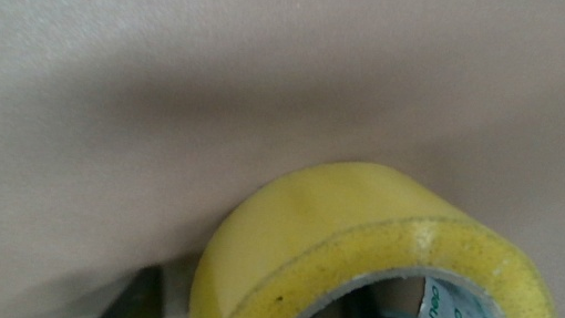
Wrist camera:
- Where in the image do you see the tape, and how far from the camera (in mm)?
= (x=363, y=239), 106 millimetres
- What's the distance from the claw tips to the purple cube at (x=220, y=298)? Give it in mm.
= Not in frame
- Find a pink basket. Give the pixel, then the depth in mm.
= Pink basket not found
